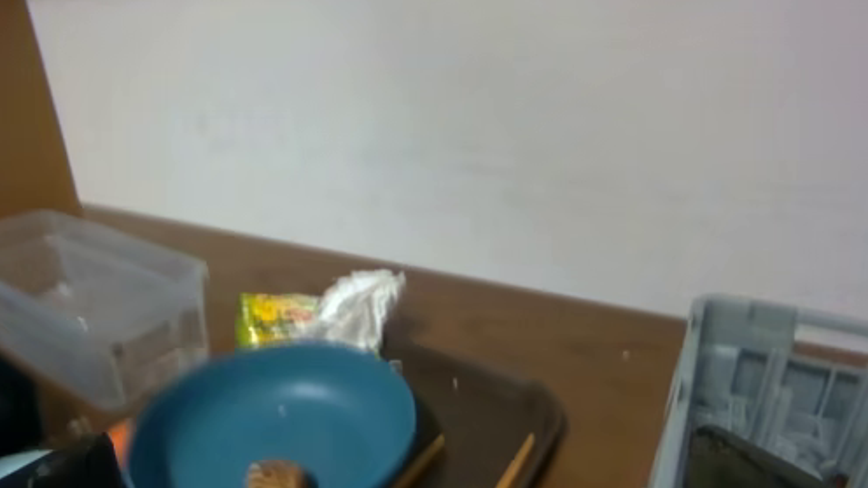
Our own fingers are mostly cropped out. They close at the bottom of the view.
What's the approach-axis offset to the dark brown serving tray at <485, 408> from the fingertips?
31.5 cm
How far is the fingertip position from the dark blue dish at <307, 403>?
40.1 cm
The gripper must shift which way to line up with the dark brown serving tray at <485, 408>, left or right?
right
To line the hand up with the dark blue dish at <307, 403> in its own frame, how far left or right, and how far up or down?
left: 7.8 cm; down: 23.2 cm
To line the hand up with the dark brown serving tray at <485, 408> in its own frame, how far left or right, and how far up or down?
right: 7.2 cm; down: 23.4 cm
